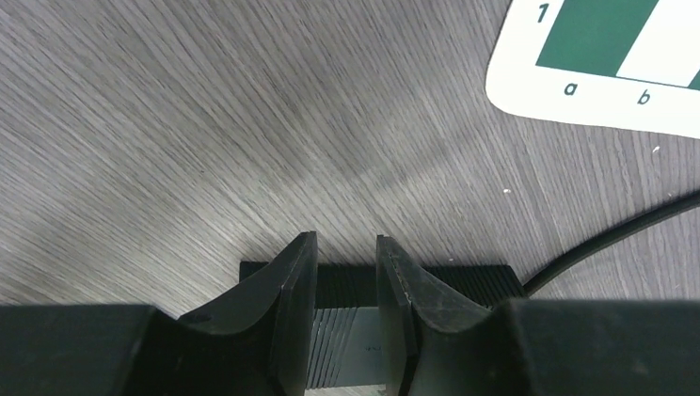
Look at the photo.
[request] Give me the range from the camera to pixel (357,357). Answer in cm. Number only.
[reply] 19.9
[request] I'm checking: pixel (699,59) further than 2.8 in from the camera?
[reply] yes
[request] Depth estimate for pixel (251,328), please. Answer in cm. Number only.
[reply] 6.1
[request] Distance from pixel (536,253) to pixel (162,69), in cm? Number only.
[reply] 19.5
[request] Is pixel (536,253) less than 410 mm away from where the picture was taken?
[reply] yes
